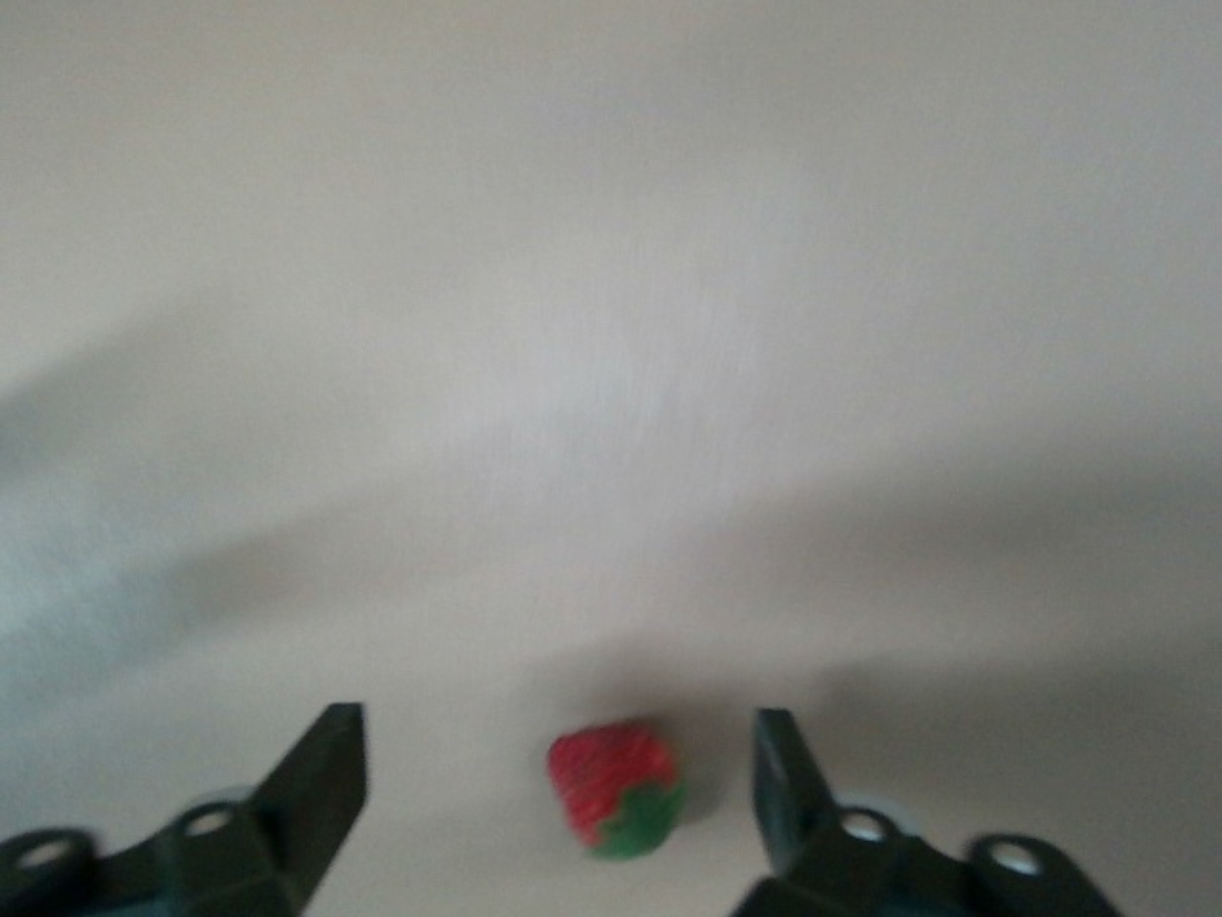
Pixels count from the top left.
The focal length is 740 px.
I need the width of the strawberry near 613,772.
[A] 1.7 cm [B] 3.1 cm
[B]
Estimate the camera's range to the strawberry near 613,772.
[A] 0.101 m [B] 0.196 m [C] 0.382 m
[B]
